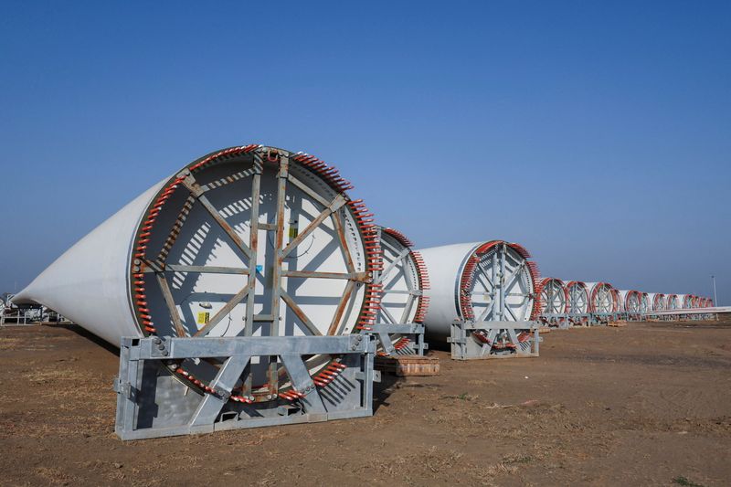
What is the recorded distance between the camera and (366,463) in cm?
521

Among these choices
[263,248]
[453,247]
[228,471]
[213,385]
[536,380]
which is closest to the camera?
[228,471]

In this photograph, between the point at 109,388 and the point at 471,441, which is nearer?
the point at 471,441

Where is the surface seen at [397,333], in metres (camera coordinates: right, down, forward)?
(0.81, 2.33, 14.27)

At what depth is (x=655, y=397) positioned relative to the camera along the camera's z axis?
9.18m

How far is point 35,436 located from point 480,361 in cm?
1107

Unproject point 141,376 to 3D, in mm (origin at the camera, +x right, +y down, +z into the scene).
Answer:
(-2351, 1398, 5812)

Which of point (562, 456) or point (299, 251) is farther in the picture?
point (299, 251)

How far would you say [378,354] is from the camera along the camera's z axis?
1255 cm

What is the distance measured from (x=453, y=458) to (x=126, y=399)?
3.34 m

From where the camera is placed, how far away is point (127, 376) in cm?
569

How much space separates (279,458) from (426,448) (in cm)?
154

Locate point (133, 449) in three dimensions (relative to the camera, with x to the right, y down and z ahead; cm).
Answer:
(-227, 202, 543)

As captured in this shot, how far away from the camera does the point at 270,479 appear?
15.4ft

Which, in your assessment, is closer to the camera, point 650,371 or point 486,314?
point 650,371

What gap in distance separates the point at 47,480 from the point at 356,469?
8.40 feet

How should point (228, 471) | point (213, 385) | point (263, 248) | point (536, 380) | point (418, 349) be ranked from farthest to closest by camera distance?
point (418, 349), point (536, 380), point (263, 248), point (213, 385), point (228, 471)

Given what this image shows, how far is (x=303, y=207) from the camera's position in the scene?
790cm

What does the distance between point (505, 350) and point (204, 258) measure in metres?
11.0

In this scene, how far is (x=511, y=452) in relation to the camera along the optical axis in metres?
5.68

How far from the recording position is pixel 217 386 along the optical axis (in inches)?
240

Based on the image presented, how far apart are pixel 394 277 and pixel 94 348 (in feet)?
28.8

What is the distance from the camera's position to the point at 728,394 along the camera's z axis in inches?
380
